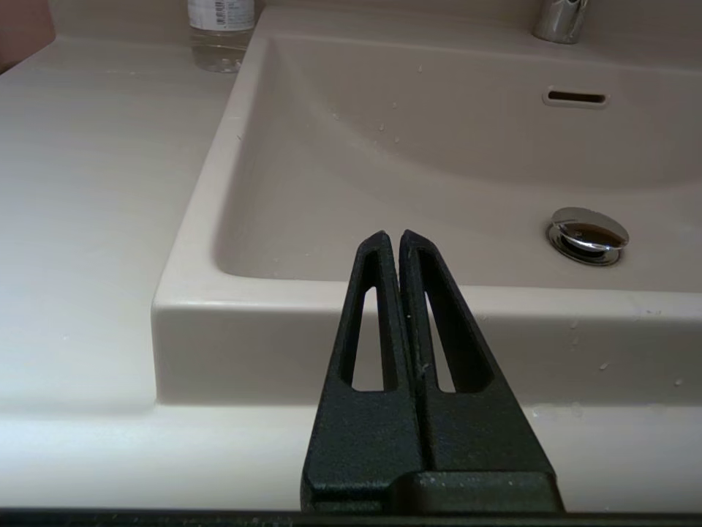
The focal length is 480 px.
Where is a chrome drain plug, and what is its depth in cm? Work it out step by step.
Position in the image: (587, 235)
Edge pixels: (550, 224), (622, 248)
Apparent size = √((622 - 550)² + (248 - 224)²) = 76 px
Real size ≈ 6.5 cm
Distance from the camera = focal length · real size / apparent size = 480 · 6.5 / 76 = 41.1 cm
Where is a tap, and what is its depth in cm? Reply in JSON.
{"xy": [558, 26], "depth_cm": 49.7}
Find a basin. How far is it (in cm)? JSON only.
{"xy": [441, 129], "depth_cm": 47.8}
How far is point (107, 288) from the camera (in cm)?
25.5
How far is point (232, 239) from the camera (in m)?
0.221
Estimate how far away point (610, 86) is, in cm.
47.0
